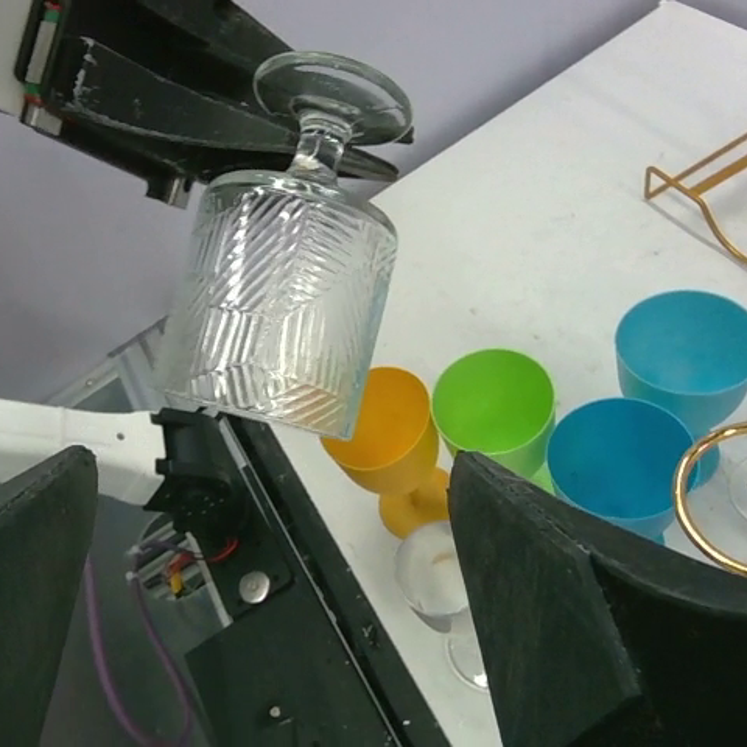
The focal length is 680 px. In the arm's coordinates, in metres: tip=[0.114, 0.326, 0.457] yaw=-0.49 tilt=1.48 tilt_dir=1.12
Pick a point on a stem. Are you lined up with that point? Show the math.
Stem: at (324, 131)
Where the gripper would land if lowered straight down: (503, 717)
Error right in the image ~ 0.012 m (measured parallel to the ground, though from here the point appears left of the landing spot)
Error up in the image ~ 0.129 m
Image right, in the arm's axes = (cos(yaw), sin(yaw)) = (cos(-0.49), sin(-0.49)) = (0.882, -0.471)
Image up, in the arm's axes = (-sin(yaw), cos(yaw)) = (0.471, 0.882)
Move = error right * image right + error up * image up = 0.012 * (0.882, -0.471) + 0.129 * (0.471, 0.882) = (0.071, 0.108) m
Target = tip + move = (0.114, 0.326) + (0.071, 0.108) = (0.185, 0.434) m
Length of the move = sqrt(0.071**2 + 0.108**2) = 0.129 m
Lined up (within 0.02 m)? 0.129 >= 0.02, so no
